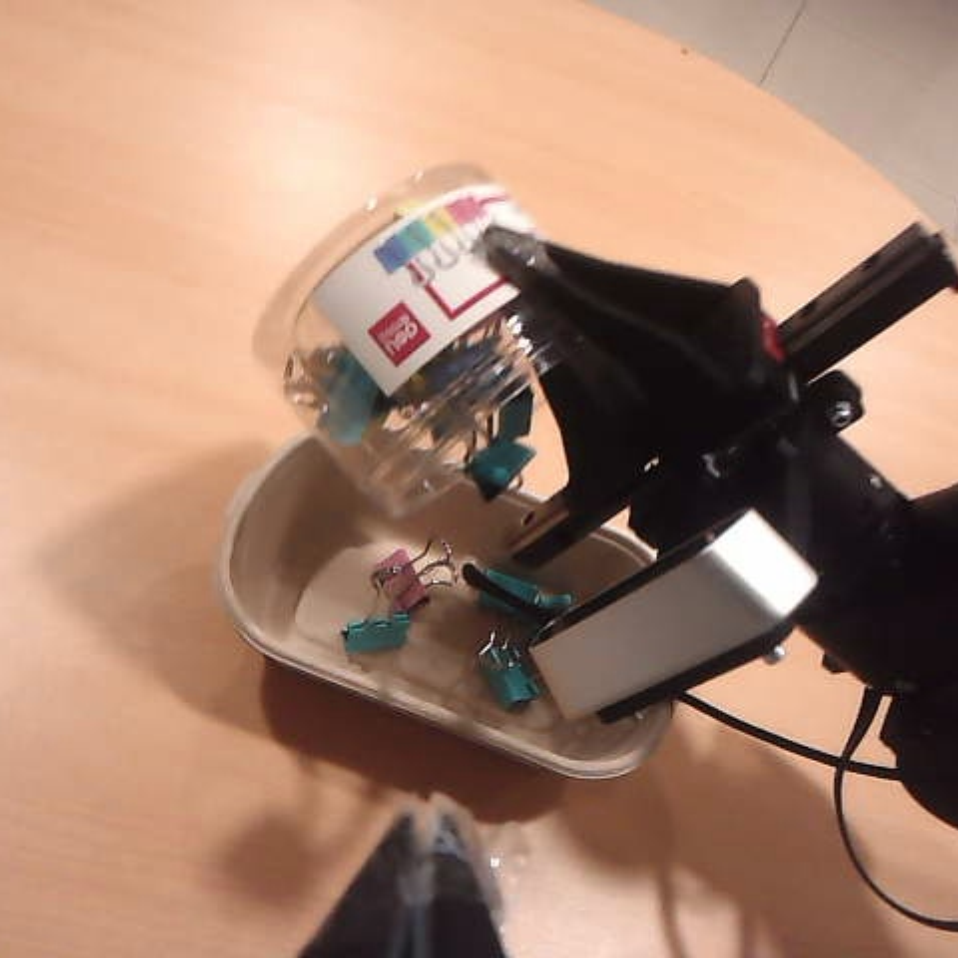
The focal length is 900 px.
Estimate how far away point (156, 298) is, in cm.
46.2
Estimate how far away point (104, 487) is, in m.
0.396
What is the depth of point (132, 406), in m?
0.423
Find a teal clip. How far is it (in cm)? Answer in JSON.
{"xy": [362, 633], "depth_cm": 38.0}
